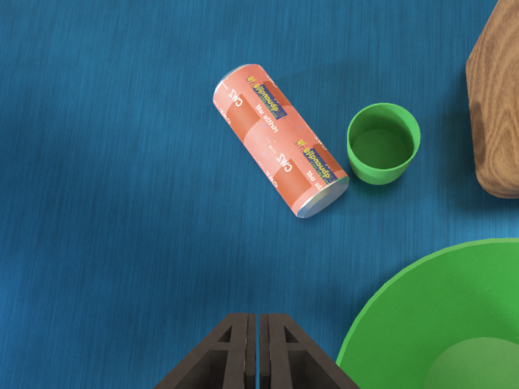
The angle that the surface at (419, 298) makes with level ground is 46 degrees.
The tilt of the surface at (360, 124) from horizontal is 88 degrees.
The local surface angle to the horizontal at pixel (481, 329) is 44 degrees.
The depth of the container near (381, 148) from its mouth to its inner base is 0.052 meters.
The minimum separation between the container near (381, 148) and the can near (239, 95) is 0.008 meters.
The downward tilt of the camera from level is 75 degrees.
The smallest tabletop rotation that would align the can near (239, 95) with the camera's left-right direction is 55 degrees.
